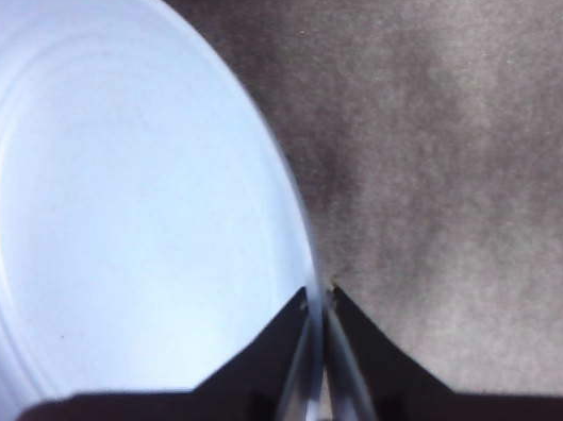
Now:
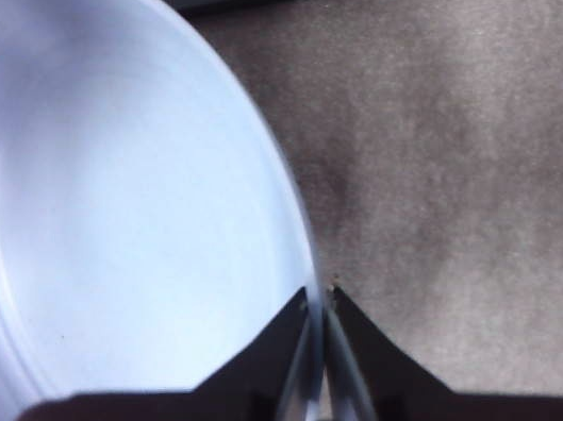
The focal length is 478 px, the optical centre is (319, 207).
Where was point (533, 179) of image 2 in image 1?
[526, 146]
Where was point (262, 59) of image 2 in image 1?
[247, 29]
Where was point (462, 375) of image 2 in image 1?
[455, 347]
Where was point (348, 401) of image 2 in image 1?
on the gripper
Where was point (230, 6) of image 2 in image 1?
out of view
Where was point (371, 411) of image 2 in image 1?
on the gripper
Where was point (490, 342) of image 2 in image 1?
[483, 313]
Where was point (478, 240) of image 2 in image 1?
[470, 210]
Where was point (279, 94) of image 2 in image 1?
[265, 65]
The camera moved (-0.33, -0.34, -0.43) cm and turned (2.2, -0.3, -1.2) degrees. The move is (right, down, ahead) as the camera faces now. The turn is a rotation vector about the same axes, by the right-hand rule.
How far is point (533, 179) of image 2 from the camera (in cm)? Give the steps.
Match in image 1: (526, 146)
Lens distortion: small
With the camera's turn undone = (526, 146) rotated by (-2.2, 0.3, 1.2) degrees = (529, 169)
Disparity in y = 169 - 179 = -10 px
Pixels from centre = 169 - 207 = -38 px
Depth = (focal length × move down - pixels from centre × move ahead) / disparity = (478 × (-0.34) - (-38) × (-0.43)) / (-10) = (-162.52 - 16.34) / (-10) = -178.86 / (-10) = 17.9 cm
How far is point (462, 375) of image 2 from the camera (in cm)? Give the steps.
Match in image 1: (455, 347)
Lens distortion: small
With the camera's turn undone = (455, 347) rotated by (-2.2, 0.3, 1.2) degrees = (456, 370)
Disparity in x = 456 - 462 = -6 px, too small to triangulate
Estimated depth ≈ 18.3 cm
